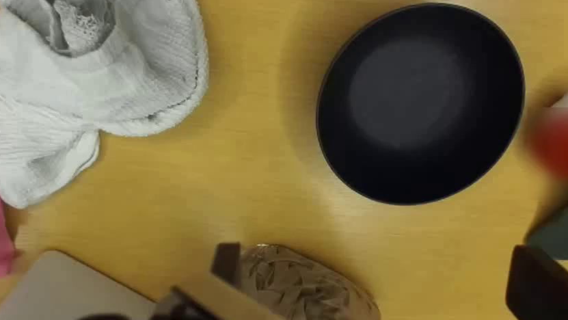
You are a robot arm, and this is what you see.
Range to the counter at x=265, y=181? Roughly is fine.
50 centimeters
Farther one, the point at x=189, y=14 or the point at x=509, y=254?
The point at x=509, y=254
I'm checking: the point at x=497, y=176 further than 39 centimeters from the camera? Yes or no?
Yes
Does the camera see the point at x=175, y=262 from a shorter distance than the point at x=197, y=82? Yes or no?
No
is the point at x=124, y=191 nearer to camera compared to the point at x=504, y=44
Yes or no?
No
